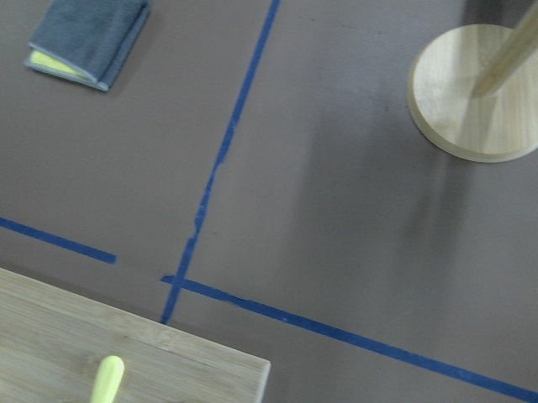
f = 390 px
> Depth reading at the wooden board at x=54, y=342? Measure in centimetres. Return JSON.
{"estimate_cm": 37.8}
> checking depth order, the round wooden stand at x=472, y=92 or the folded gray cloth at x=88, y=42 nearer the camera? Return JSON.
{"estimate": "round wooden stand"}
